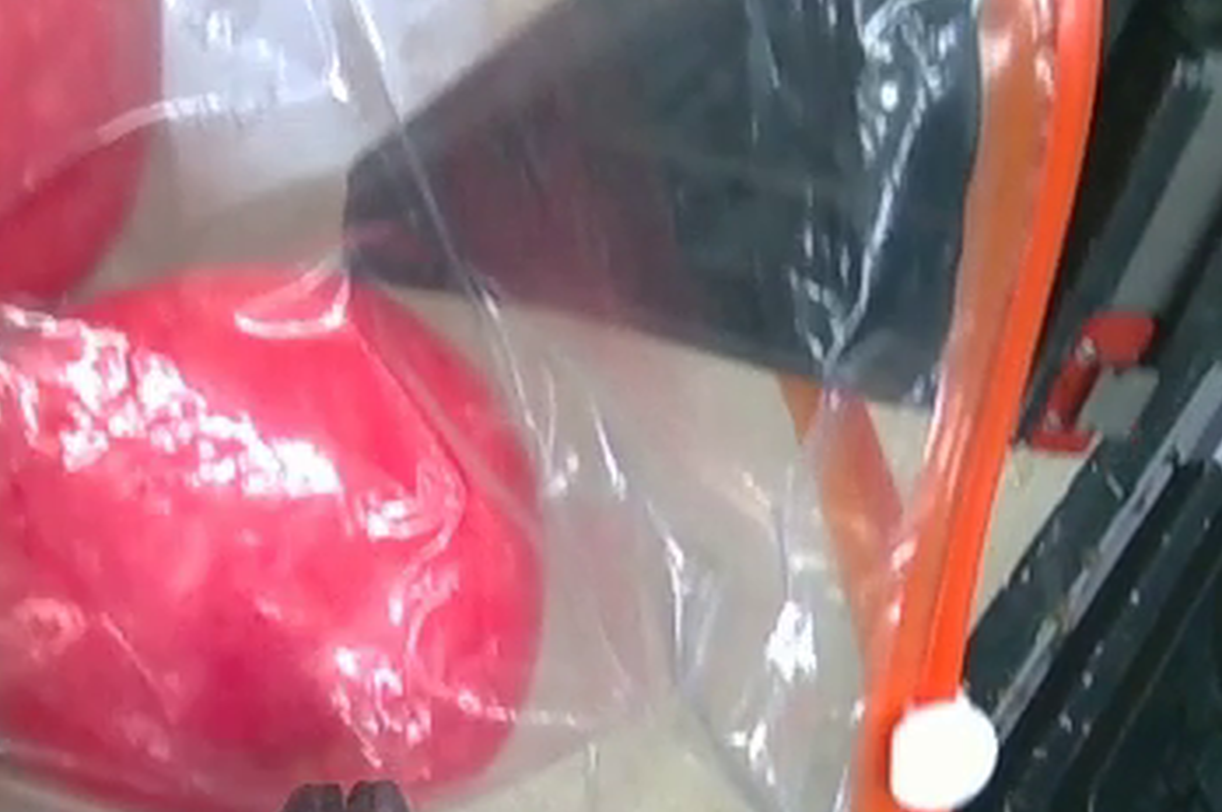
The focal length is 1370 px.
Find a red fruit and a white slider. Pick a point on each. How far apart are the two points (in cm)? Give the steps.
Red fruit: pixel (229, 589), depth ≈ 15.7 cm
White slider: pixel (940, 754), depth ≈ 18.0 cm
Gap in the image plane ≈ 9.3 cm
Depth gap = 18.0 - 15.7 = 2.3 cm
Total distance = √(gap in the image plane² + depth gap²) = √(9.3² + 2.3²) = 9.6 cm
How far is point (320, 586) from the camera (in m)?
0.159
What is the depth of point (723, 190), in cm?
16.6
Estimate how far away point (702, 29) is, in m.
0.156
